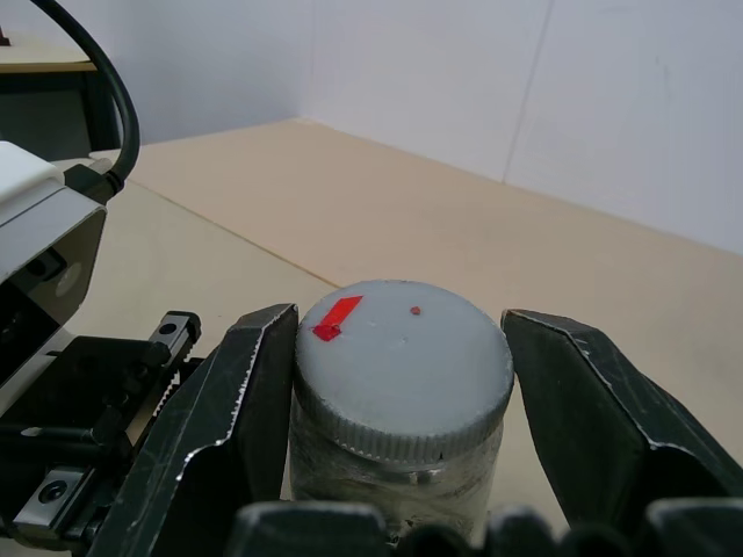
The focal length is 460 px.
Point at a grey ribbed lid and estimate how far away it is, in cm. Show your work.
Pixel: (409, 382)
Edge pixels: (299, 369), (512, 374)
Apparent size = sqrt((512 - 299)^2 + (374 - 369)^2) = 213 px
Actual size ≈ 4.1 cm
Depth = focal length * actual size / apparent size = 460 * 4.1 / 213 = 8.9 cm
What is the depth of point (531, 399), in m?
0.089
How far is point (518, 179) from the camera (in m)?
0.662
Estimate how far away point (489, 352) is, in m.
0.091
